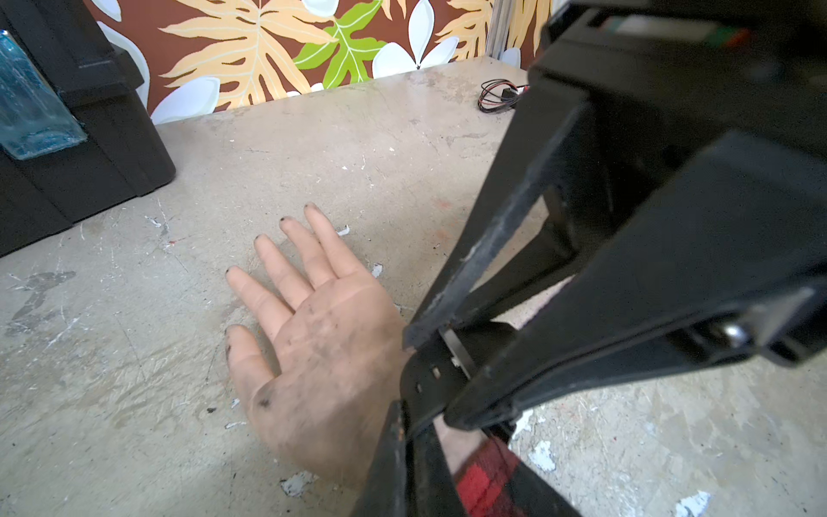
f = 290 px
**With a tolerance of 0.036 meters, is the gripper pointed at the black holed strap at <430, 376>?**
yes

